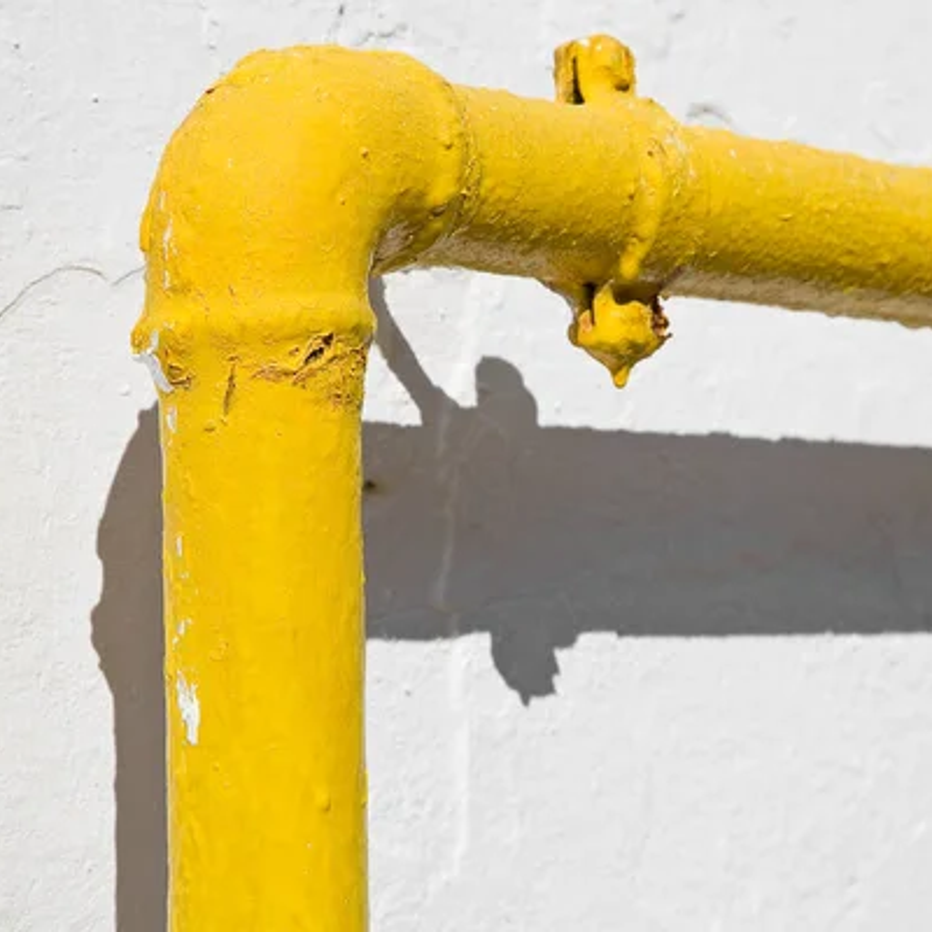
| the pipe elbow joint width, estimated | 58 mm |
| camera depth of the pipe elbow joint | 503 mm |
